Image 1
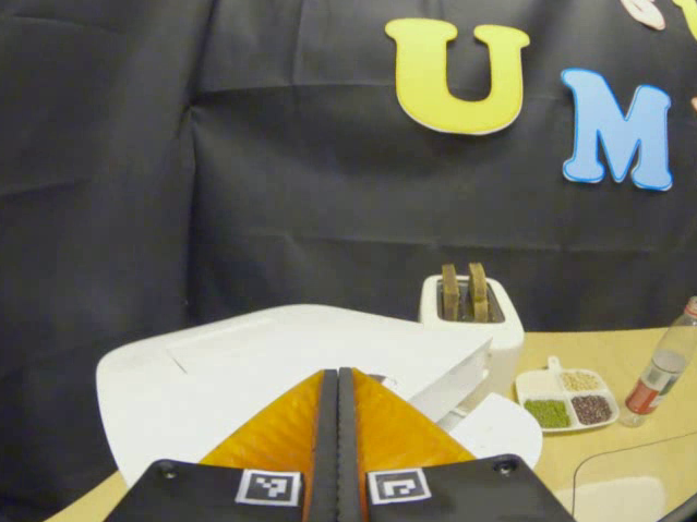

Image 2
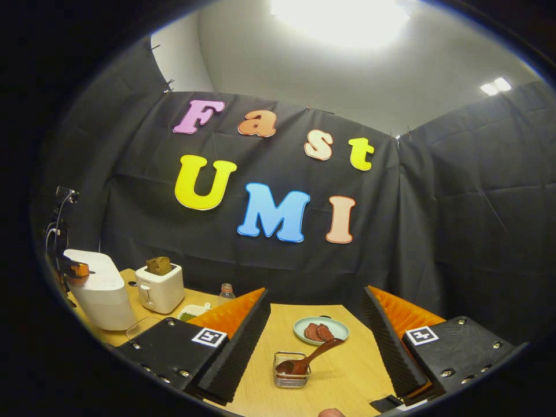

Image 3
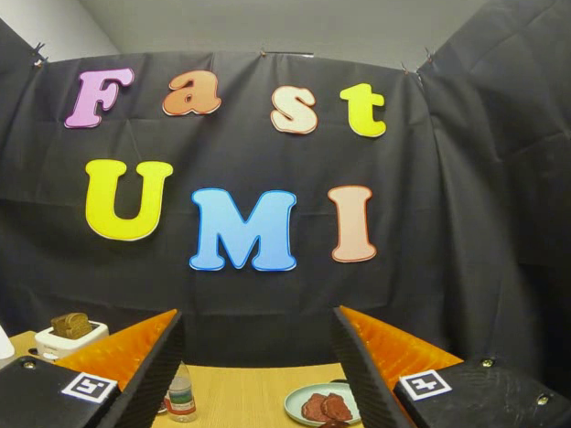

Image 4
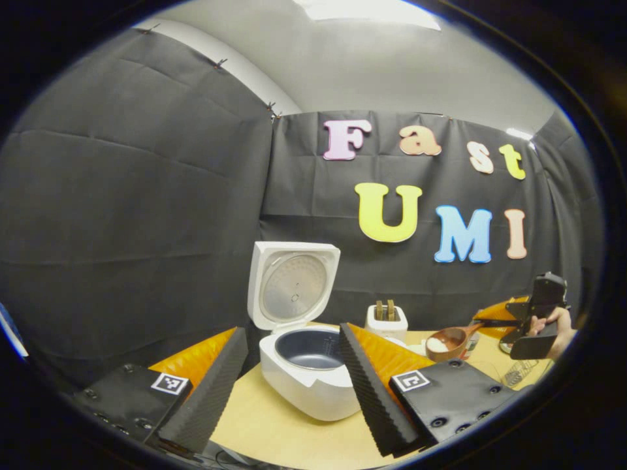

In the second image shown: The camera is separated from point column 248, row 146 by 39.5 inches.
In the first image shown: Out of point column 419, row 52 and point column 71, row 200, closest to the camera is point column 71, row 200.
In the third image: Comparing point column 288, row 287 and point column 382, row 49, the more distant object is point column 382, row 49.
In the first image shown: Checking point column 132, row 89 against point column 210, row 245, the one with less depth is point column 132, row 89.
